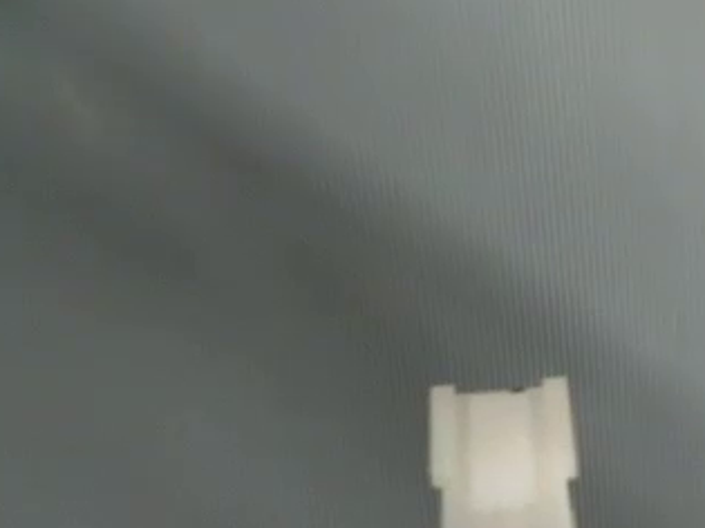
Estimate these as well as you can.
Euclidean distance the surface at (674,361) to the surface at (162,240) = 2.8 inches
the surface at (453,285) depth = 7.2 inches
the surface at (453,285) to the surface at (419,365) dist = 0.5 inches
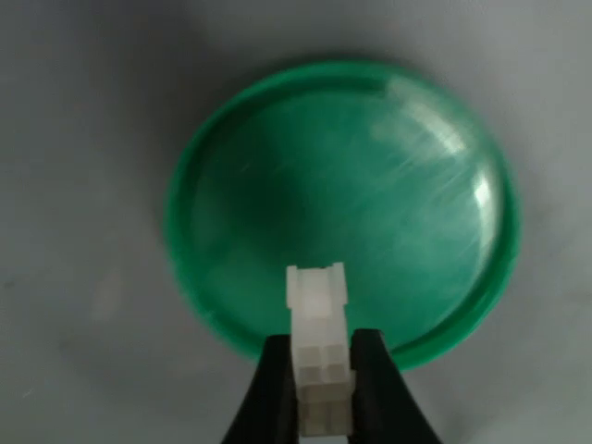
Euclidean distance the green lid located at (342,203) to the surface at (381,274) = 0.9 inches
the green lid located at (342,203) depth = 5.2 inches
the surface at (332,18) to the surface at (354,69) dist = 0.4 inches
